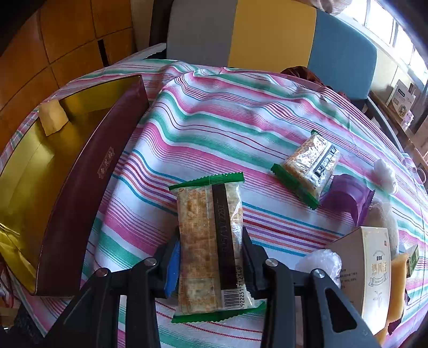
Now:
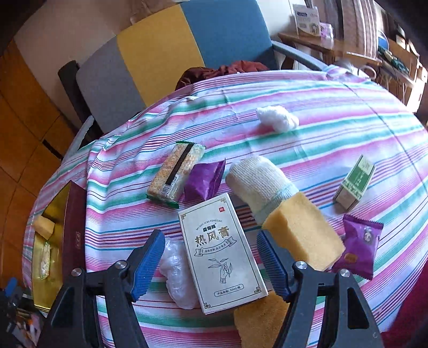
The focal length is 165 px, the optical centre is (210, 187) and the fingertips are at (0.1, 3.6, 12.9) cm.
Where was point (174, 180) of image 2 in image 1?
[321, 174]
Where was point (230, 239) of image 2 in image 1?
[385, 275]
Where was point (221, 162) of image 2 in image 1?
[371, 192]
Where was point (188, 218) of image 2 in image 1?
[368, 239]
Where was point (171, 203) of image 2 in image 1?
[312, 199]
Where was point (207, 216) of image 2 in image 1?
[379, 245]
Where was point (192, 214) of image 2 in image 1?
[371, 236]
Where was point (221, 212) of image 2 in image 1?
[384, 246]
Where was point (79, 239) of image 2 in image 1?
[109, 162]
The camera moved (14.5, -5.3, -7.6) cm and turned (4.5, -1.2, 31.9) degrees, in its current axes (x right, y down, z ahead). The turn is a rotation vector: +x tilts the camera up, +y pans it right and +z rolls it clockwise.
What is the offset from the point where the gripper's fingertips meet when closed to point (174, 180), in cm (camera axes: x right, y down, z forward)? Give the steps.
Match in image 1: (321, 174)
Lens distortion: too large to triangulate
Depth by eye ≈ 21.6 cm
Right of the camera ≈ -4.9 cm
Down from the camera ≈ -0.8 cm
Offset = (right, down, depth) - fingertips = (-4.9, -0.8, 21.6) - (0.1, 3.6, 12.9) = (-5.0, -4.4, 8.7) cm
Would the fingertips close on that exact spot? no
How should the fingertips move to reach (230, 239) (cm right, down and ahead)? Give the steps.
Match in image 1: (385, 275)
Lens distortion: too large to triangulate
Depth by eye ≈ 12.6 cm
Right of the camera ≈ 1.6 cm
Down from the camera ≈ 4.2 cm
Offset = (right, down, depth) - fingertips = (1.6, 4.2, 12.6) - (0.1, 3.6, 12.9) = (1.5, 0.6, -0.3) cm
Would the fingertips close on that exact spot? yes
